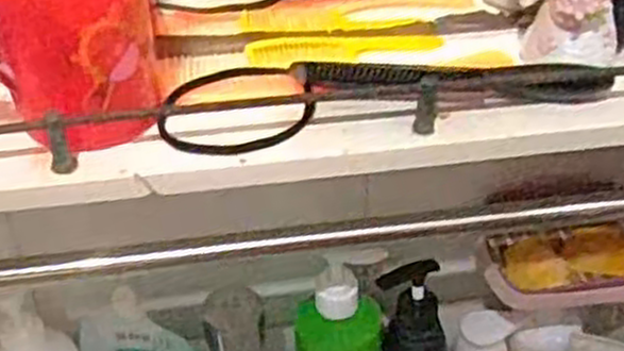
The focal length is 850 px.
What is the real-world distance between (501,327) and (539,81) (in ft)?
0.84

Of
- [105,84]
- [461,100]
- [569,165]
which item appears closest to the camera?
[105,84]

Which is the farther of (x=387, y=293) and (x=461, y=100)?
(x=387, y=293)

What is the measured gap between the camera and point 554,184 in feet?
2.01

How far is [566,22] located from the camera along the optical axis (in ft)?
1.53

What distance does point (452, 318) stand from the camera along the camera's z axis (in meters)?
0.65

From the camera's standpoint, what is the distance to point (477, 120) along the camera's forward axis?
467 mm

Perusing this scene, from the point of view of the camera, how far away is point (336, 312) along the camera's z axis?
60.5 centimetres

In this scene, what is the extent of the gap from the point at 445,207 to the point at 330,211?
88mm

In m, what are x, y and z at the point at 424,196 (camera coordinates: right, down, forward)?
(0.084, 0.016, 0.639)

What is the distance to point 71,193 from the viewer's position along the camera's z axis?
1.412ft

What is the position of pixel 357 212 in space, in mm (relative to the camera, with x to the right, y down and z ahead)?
(35, 28, 650)

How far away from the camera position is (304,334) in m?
0.64

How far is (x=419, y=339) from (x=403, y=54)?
23.2 centimetres

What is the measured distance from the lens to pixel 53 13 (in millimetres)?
393

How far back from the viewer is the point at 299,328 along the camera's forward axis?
633mm

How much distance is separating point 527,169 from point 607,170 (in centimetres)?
5.5

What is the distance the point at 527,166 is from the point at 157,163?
0.971ft

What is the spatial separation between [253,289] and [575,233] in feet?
0.80

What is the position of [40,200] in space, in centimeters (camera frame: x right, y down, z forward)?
(-13.6, 1.3, 43.0)

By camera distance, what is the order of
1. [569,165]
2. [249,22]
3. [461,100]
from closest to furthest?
[461,100] → [249,22] → [569,165]

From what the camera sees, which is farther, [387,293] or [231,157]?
[387,293]

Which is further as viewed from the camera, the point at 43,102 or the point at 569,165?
the point at 569,165
